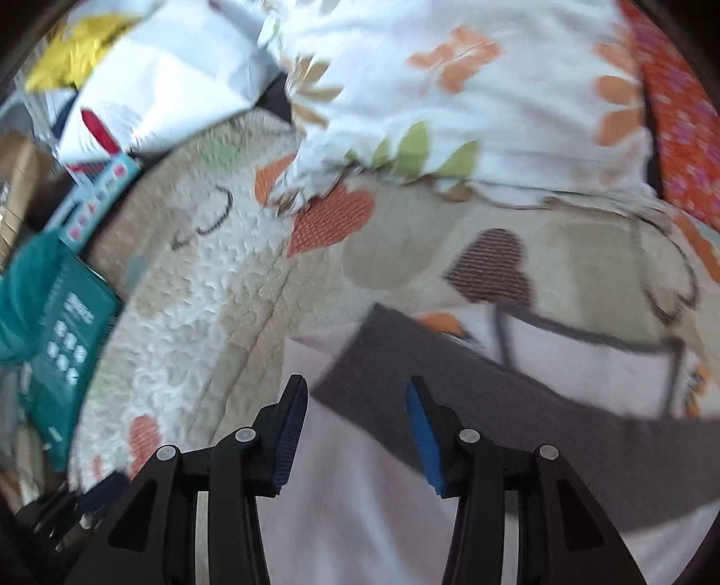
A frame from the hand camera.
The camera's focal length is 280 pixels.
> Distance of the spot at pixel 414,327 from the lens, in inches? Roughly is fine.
7 inches
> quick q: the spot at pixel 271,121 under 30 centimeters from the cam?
no
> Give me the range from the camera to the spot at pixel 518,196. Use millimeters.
210 millimeters
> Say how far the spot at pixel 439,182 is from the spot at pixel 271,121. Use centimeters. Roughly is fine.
38 centimeters
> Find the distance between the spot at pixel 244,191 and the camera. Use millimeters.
336 millimeters
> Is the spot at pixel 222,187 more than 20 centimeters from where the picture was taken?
yes
